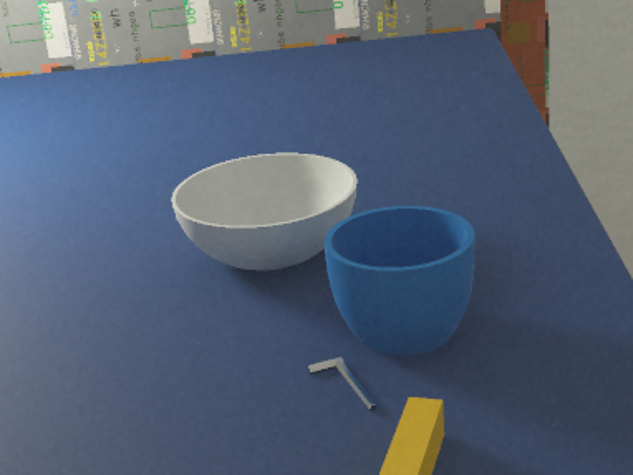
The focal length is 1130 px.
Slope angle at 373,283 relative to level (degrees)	89
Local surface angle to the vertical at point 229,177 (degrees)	15
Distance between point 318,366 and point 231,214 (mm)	241
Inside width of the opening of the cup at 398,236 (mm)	90
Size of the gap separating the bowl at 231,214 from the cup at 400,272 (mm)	48
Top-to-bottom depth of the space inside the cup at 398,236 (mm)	66
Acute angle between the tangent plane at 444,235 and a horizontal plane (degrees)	88
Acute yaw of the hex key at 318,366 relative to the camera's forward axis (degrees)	18
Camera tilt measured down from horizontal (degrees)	25
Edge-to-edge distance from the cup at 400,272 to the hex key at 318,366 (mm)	20
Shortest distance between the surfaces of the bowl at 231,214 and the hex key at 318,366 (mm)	120
